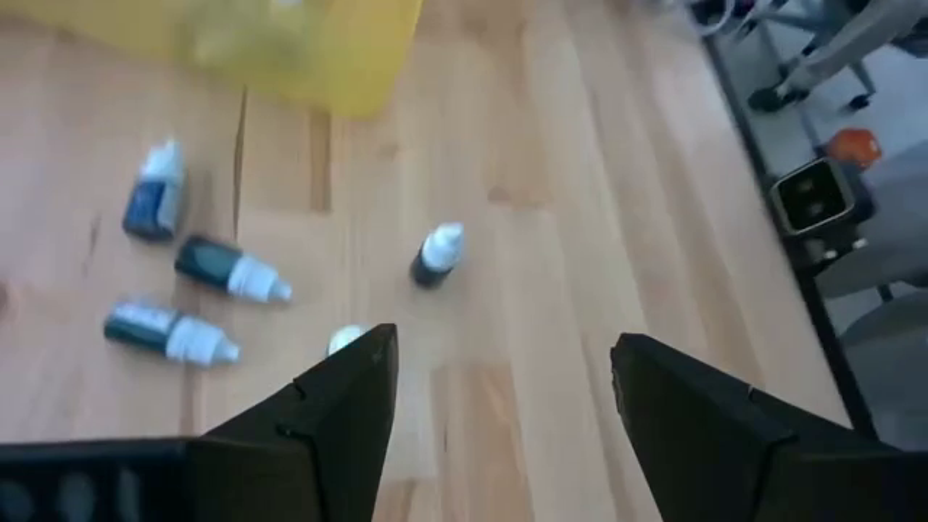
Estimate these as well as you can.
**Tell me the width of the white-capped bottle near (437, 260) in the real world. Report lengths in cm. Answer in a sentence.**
Side to side, the width of the white-capped bottle near (437, 260) is about 1.7 centimeters.

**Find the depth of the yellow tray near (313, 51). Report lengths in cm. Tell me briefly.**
The yellow tray near (313, 51) sits 21.9 centimeters from the camera.

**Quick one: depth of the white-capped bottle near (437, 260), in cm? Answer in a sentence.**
The distance from the camera to the white-capped bottle near (437, 260) is 21.4 centimeters.

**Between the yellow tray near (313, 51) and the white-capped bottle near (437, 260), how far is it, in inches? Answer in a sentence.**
The white-capped bottle near (437, 260) and the yellow tray near (313, 51) sit about 4.5 inches from each other.

